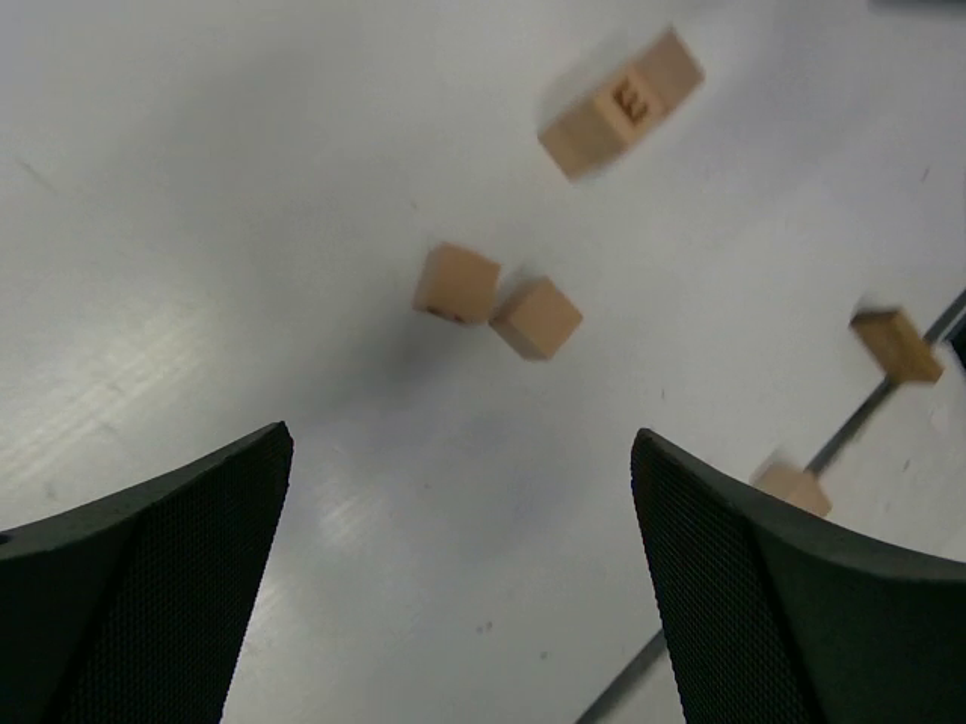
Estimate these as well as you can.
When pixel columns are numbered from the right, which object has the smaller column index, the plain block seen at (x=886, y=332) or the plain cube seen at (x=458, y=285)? The plain block
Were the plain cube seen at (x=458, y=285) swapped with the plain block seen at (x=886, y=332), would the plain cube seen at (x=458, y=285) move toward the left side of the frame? No
